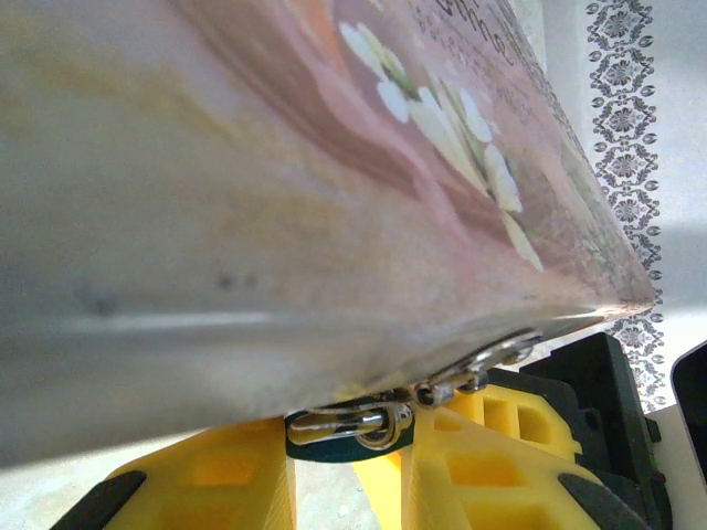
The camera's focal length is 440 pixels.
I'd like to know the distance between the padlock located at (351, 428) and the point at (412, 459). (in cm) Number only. 1.2
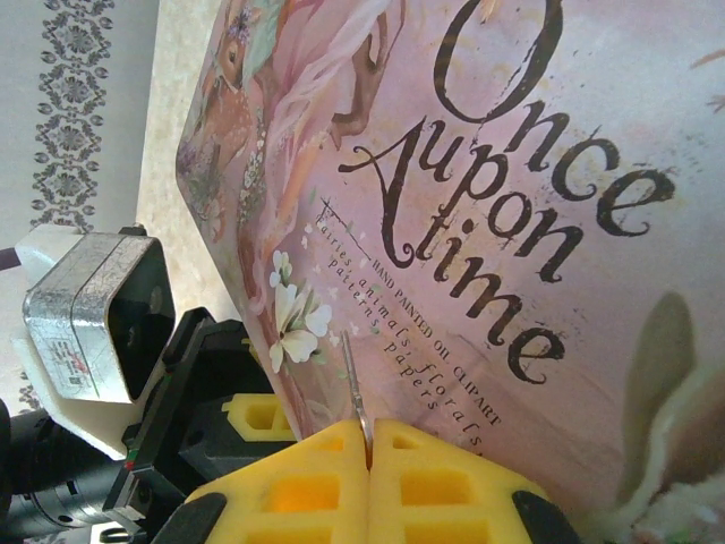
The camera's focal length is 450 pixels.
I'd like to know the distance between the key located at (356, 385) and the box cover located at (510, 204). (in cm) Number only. 5.7
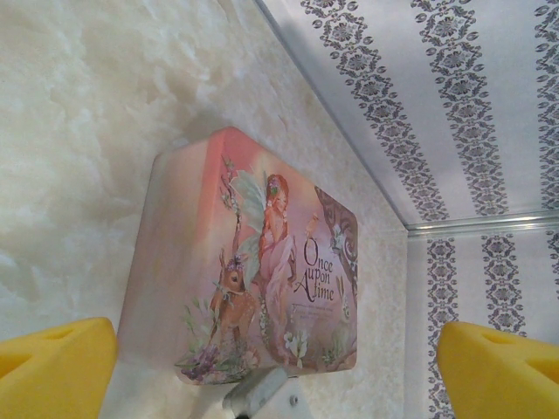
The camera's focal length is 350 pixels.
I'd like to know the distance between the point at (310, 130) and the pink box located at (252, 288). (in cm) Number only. 35.1
